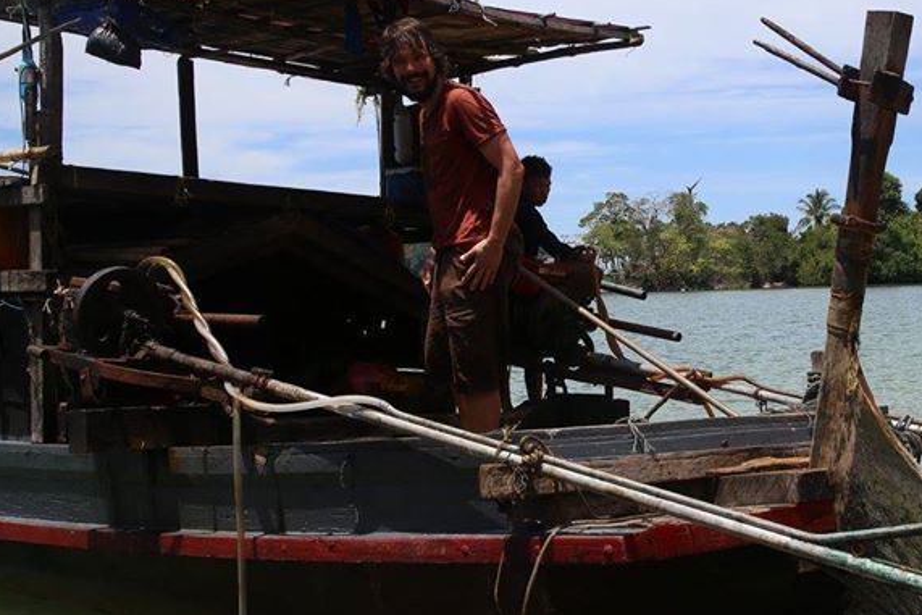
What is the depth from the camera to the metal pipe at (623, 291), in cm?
759.4
